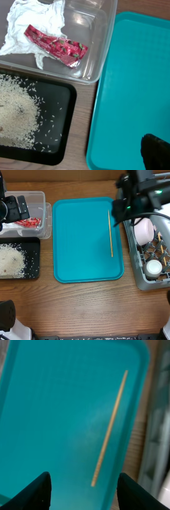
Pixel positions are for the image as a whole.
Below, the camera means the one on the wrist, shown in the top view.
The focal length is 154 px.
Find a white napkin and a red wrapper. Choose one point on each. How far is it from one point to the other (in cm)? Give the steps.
White napkin: pixel (28, 23), depth ≈ 33.1 cm
Red wrapper: pixel (56, 45), depth ≈ 33.5 cm
Difference in the image plane ≈ 7.8 cm
Depth difference = 33.5 - 33.1 = 0.4 cm
Total distance = √(difference in the image plane² + depth difference²) = √(7.8² + 0.4²) = 7.8 cm
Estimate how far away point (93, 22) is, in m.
0.381
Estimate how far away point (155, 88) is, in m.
0.398
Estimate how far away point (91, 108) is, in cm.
38.6
